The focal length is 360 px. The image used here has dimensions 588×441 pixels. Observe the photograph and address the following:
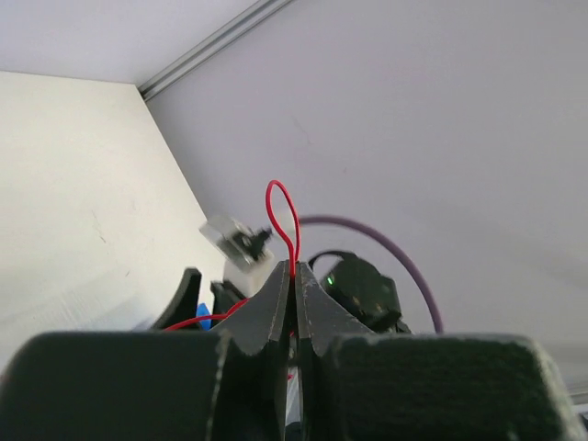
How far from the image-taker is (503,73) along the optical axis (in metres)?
0.650

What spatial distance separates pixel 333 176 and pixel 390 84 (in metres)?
0.218

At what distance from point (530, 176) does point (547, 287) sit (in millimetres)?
236

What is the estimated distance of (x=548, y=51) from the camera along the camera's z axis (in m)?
0.622

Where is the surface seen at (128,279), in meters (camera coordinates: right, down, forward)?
(-0.275, 0.087, 0.586)

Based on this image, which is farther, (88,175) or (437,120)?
(437,120)

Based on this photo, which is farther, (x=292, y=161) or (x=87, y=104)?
(x=292, y=161)

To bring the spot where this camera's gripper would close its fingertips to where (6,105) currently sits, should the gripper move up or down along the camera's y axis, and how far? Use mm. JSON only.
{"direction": "up", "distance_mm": 191}

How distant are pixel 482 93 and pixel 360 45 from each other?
24.9cm

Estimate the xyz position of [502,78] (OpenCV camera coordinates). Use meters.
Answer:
(0.376, -0.270, 0.652)

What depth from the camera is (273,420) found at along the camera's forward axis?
2.77 inches

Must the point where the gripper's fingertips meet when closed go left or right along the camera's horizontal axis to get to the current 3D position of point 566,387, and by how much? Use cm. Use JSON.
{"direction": "right", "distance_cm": 2.5}

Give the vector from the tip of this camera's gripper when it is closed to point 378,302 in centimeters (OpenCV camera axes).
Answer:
(6.8, 4.4, 13.9)

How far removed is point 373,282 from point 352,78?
55.0 cm

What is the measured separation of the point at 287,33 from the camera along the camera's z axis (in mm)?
735

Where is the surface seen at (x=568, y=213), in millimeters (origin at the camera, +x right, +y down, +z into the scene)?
(523, -24, 686)

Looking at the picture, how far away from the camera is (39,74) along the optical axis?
58.2cm

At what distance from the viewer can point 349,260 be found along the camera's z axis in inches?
12.08

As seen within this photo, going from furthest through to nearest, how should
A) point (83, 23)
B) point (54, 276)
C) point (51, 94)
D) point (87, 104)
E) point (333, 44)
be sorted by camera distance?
1. point (333, 44)
2. point (87, 104)
3. point (51, 94)
4. point (83, 23)
5. point (54, 276)

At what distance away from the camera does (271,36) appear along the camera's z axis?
0.745 metres

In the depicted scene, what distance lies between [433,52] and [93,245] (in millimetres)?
684

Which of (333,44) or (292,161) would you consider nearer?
(333,44)

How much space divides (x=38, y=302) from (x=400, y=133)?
670mm

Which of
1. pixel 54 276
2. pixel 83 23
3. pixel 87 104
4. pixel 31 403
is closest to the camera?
pixel 31 403

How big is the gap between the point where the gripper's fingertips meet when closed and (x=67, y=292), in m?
0.467

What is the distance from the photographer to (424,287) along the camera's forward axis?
0.803 metres

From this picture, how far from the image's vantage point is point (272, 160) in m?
0.824
